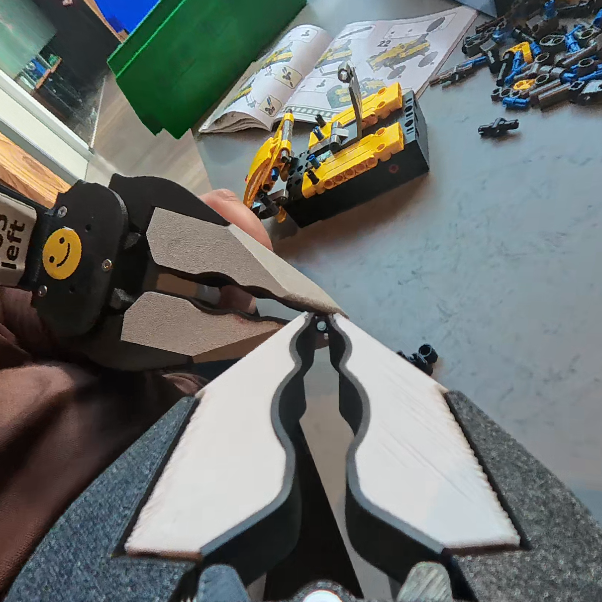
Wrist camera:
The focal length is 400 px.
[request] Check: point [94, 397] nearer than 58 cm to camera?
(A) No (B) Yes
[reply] B
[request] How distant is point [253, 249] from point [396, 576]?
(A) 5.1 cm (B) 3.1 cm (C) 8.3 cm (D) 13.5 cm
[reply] D
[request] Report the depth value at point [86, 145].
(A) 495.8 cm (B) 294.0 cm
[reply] A
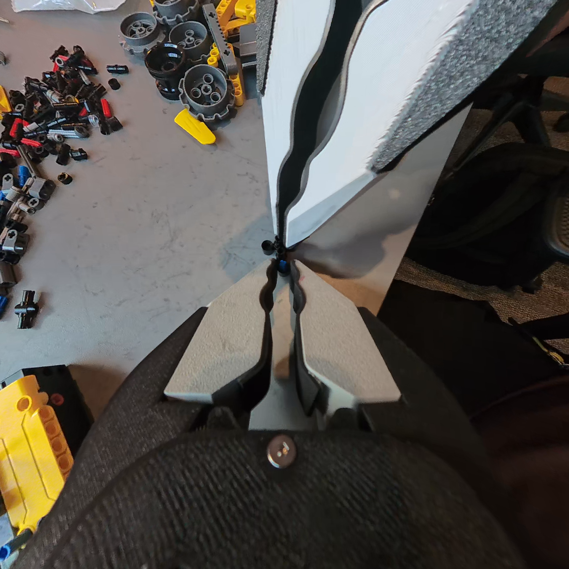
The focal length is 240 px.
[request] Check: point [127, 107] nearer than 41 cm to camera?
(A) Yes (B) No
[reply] A
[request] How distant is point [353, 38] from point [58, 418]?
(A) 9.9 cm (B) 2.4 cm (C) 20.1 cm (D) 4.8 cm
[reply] C
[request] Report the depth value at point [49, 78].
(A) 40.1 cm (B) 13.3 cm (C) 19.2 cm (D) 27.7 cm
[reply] C
